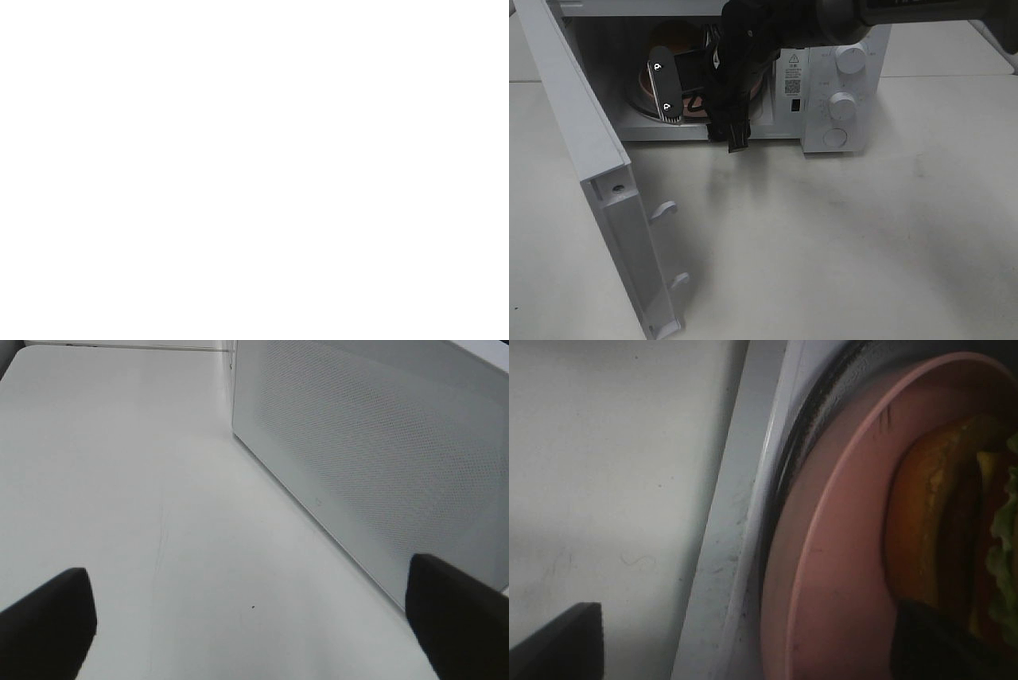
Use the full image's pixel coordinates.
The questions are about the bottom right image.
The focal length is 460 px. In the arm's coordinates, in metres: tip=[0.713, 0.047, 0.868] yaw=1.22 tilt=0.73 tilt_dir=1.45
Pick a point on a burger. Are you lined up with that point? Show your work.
Burger: at (950, 515)
Going straight down, the gripper lands at: (612, 564)
Gap right in the picture ≈ 0.126 m
Gap up in the picture ≈ 0.014 m
Picture right, in the arm's axes = (cos(yaw), sin(yaw)) = (cos(1.22), sin(1.22)) = (0.344, 0.939)
Picture up, in the arm's axes = (-sin(yaw), cos(yaw)) = (-0.939, 0.344)
Move = gap right × picture right + gap up × picture up = 0.126 × (0.344, 0.939) + 0.014 × (-0.939, 0.344) = (0.030, 0.123) m
New position = tip + move = (0.713, 0.047) + (0.030, 0.123) = (0.743, 0.170) m
Distance to move = √(0.030² + 0.123²) = 0.127 m
Lined up (within 0.02 m)? 0.127 ≥ 0.02, so no
